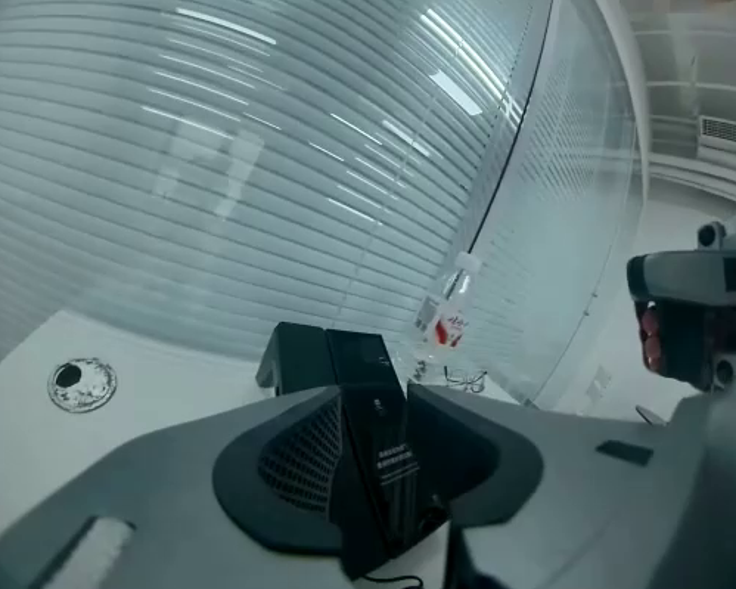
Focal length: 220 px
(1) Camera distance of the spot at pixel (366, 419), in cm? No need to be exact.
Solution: It's about 17cm away.
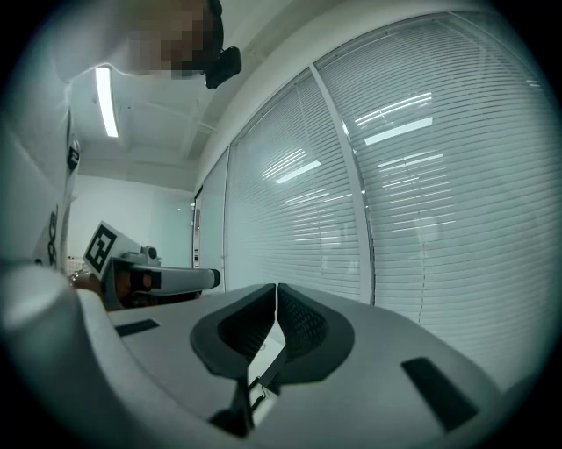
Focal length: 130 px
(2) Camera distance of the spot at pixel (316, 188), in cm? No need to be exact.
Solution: It's about 51cm away.
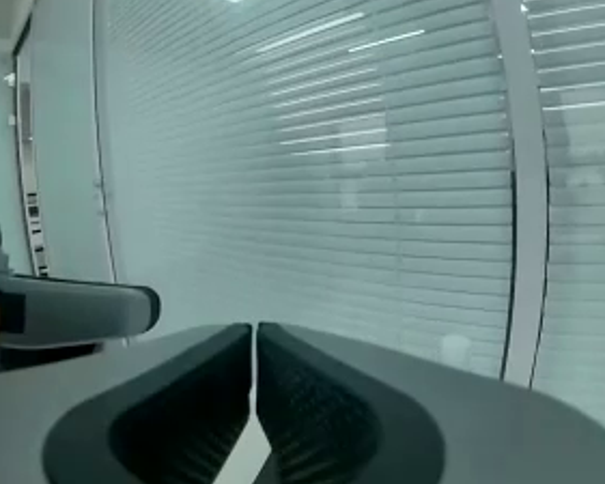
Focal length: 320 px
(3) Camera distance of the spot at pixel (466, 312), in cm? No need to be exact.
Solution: It's about 42cm away.
